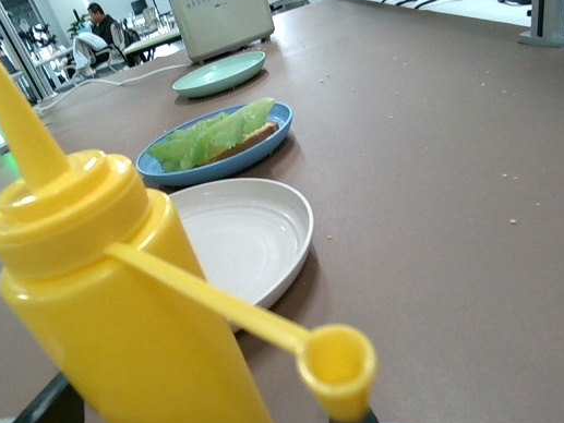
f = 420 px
[request] From the camera's view, which side of the gripper is the lettuce not on, left or right?
(1) right (2) left
[reply] 1
[request] Suppose a robot drags the lettuce a little to the right. Relative to the image, is that toward the centre or away from the centre?
(1) toward the centre (2) away from the centre
[reply] 1
[request] Is the sign of range_to(the lettuce) minus range_to(the yellow bottle located at (156, 363)) positive or negative?
(1) negative (2) positive
[reply] 2
[request] Which vertical line of a 3x3 composition grid lies closer to the yellow bottle located at (156, 363): left or right?
(1) right (2) left
[reply] 2
[request] To push the blue plate located at (154, 171) off the nearer of the photo's left and right edges, which side of it do I poke, right or left?
(1) right (2) left
[reply] 1
